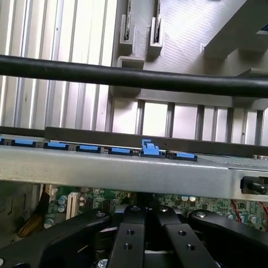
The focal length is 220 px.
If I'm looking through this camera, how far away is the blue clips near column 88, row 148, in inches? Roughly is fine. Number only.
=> 5
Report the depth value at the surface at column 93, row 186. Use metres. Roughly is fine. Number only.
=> 0.11
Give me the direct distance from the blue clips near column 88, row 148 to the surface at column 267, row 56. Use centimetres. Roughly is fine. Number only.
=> 28
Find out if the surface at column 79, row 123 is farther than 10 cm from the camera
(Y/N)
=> Y
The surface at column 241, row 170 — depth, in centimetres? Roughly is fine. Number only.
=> 12
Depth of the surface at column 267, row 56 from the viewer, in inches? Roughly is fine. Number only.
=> 11
